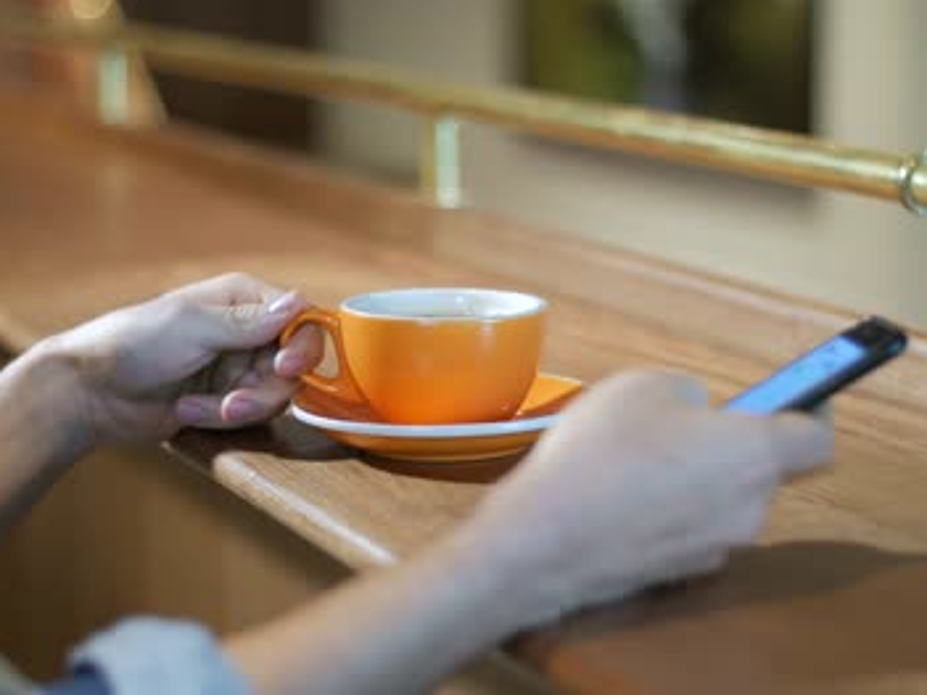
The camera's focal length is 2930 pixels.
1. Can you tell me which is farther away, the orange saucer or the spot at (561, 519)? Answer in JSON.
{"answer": "orange saucer"}
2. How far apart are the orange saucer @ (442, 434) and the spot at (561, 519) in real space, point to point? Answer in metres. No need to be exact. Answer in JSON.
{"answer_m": 0.2}
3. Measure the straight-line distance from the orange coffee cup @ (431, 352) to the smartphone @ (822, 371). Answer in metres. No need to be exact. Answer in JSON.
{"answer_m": 0.2}
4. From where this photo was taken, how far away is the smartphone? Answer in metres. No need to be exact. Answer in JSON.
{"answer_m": 1.3}
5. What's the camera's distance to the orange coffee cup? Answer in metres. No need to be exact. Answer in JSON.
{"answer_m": 1.5}
